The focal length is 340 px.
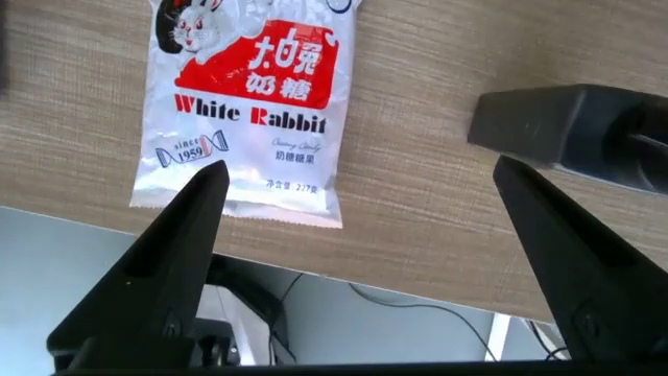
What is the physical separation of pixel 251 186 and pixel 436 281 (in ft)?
0.51

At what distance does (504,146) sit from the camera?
181 millimetres

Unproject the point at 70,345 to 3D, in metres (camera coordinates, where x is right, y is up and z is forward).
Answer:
(-0.046, -0.028, 0.061)

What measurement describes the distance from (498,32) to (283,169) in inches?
6.52

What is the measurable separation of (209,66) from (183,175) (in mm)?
68

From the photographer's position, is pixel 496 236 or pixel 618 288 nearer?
pixel 618 288

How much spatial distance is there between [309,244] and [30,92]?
0.22m

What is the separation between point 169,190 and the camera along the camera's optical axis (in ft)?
0.70

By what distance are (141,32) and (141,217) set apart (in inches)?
5.08

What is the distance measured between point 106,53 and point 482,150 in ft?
0.87

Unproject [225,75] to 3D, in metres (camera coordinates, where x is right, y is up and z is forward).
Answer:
(-0.058, 0.063, 0.192)

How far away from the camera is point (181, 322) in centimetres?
8.3

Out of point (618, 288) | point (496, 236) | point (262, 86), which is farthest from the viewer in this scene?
point (496, 236)

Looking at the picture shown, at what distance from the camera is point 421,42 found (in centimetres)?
22.2

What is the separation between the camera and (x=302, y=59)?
19.1 cm

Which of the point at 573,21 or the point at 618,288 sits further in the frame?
the point at 573,21

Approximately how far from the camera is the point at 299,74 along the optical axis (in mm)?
193

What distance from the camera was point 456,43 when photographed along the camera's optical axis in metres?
0.22

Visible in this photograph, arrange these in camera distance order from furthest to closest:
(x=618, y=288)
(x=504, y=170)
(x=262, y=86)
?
(x=262, y=86)
(x=504, y=170)
(x=618, y=288)

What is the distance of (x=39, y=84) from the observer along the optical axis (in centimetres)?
23.4

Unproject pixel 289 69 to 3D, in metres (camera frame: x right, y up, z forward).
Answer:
(-0.022, 0.066, 0.192)

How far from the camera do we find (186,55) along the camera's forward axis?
19.2 cm

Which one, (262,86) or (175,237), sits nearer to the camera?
(175,237)
